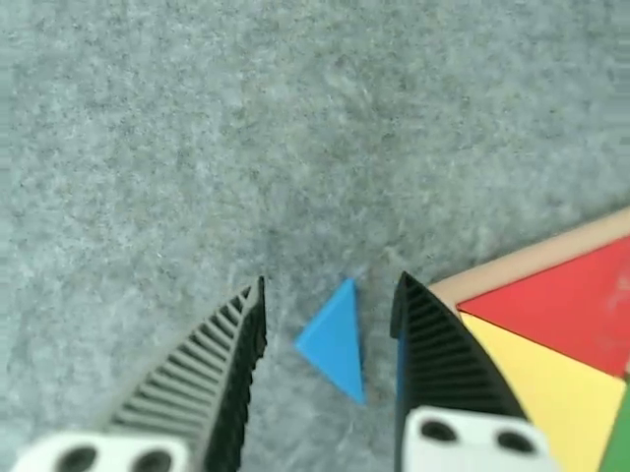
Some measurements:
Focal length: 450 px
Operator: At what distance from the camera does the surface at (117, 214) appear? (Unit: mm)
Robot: 171 mm.
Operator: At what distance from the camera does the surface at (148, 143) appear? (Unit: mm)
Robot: 178 mm.
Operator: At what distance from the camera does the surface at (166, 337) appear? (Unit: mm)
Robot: 163 mm.
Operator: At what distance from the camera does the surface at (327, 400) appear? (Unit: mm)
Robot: 165 mm.
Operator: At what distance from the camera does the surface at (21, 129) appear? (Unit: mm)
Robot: 178 mm.
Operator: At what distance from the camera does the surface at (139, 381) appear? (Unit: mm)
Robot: 87 mm.
